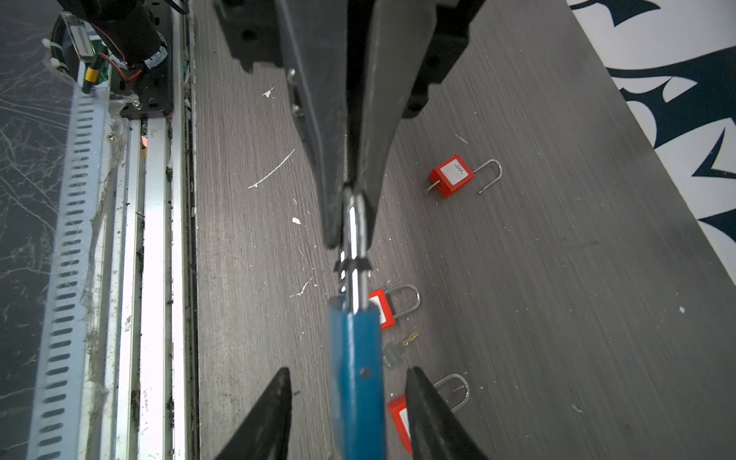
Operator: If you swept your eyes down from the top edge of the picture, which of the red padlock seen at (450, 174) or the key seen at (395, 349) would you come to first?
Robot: the red padlock
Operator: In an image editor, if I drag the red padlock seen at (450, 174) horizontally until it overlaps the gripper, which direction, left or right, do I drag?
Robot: left
